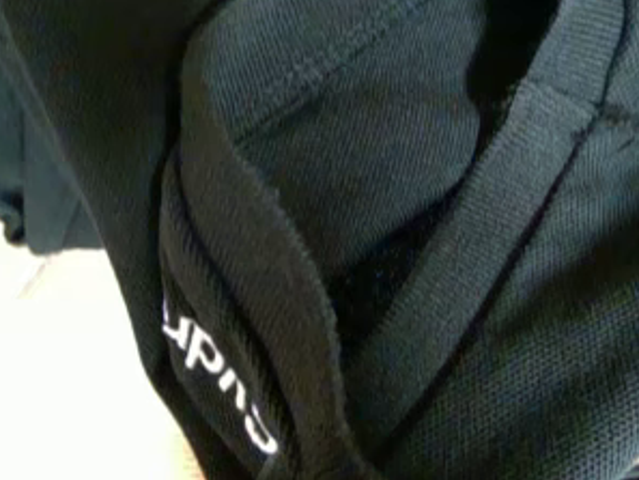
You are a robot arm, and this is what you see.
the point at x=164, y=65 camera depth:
16.2 centimeters
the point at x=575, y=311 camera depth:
17.9 centimeters
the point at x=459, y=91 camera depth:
18.4 centimeters
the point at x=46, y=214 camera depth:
21.1 centimeters
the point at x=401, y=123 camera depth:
18.1 centimeters
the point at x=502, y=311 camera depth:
18.0 centimeters
